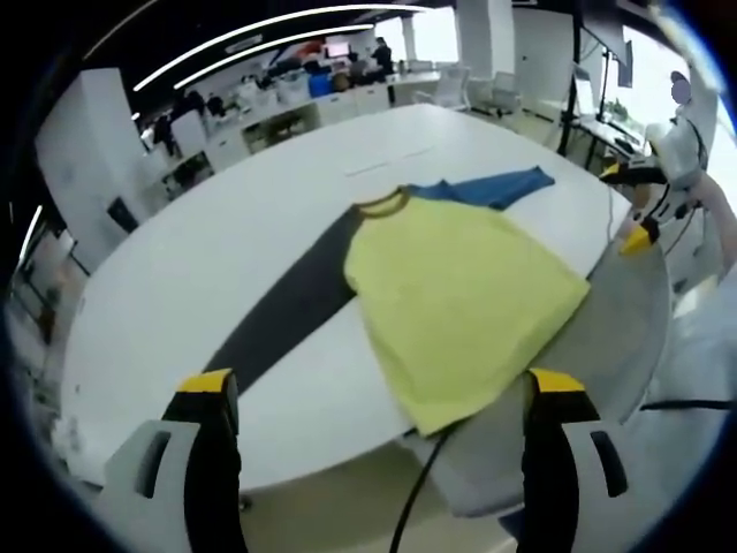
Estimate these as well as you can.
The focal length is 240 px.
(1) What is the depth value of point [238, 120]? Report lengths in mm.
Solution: 2042 mm.
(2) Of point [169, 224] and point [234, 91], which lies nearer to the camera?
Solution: Point [169, 224].
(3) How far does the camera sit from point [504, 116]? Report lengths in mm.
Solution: 3340 mm.
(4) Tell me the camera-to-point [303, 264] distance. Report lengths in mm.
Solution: 428 mm.
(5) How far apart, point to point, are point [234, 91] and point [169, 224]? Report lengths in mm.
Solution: 6518 mm.
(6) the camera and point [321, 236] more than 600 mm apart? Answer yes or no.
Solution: No.
